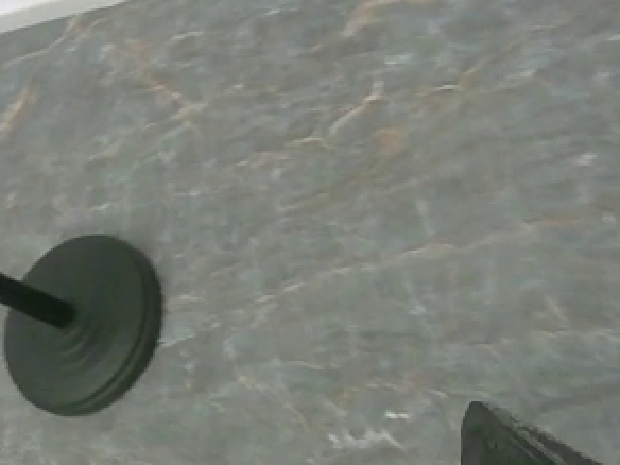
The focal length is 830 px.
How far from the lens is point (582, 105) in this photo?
0.418m

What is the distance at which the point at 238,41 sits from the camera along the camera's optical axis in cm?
53.3

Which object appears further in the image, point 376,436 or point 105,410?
point 105,410

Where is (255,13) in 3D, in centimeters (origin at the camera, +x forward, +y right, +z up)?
(53.6, -3.5, 13.7)

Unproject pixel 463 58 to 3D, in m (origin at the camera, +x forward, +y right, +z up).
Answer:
(0.458, 0.080, 0.091)

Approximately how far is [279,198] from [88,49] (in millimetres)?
217

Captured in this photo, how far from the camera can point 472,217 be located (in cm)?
41.9

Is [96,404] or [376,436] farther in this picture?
[96,404]

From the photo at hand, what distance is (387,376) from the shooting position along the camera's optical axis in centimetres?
40.3

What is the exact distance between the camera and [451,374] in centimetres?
39.1

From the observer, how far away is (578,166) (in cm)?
40.7

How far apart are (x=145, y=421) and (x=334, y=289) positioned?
0.129m

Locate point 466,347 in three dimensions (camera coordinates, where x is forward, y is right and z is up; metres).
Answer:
(0.393, 0.072, -0.054)

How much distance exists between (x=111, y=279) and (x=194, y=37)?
175 mm

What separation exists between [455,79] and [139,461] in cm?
26.7

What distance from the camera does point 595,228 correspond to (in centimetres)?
39.1

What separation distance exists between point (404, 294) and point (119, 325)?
6.41 inches

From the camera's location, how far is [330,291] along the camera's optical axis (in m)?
0.436

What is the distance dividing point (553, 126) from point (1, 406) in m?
0.359

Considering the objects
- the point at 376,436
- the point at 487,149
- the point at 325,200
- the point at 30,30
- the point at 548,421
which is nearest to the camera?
the point at 548,421

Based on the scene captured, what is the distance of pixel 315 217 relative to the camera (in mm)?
458

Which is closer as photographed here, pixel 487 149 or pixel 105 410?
pixel 487 149

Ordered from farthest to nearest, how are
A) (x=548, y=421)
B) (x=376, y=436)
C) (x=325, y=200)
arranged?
(x=325, y=200) > (x=376, y=436) > (x=548, y=421)
